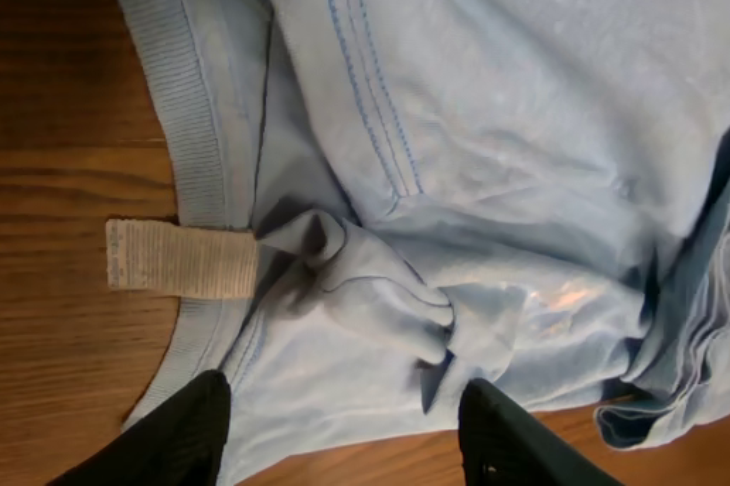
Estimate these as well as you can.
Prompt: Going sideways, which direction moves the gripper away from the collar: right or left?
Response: right

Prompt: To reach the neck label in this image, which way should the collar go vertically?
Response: down

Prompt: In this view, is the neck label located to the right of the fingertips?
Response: no

